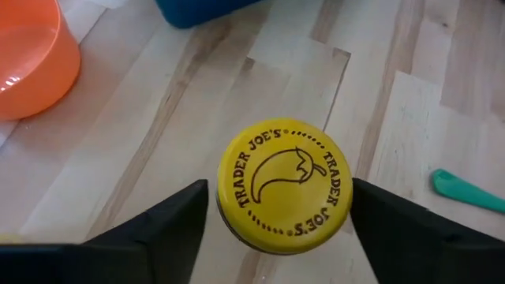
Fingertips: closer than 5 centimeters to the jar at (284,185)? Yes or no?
Yes.
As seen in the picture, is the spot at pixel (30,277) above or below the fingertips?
The spot at pixel (30,277) appears below the fingertips in the picture.
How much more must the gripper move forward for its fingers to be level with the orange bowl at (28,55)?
About 133 millimeters, forward only.
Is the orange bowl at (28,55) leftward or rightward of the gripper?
Left, I think.
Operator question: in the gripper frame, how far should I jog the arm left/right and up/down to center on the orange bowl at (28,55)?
It's 205 millimeters to the left and 53 millimeters up in the gripper's frame.
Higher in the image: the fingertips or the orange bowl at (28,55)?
In the image, the orange bowl at (28,55) appears higher than the fingertips.
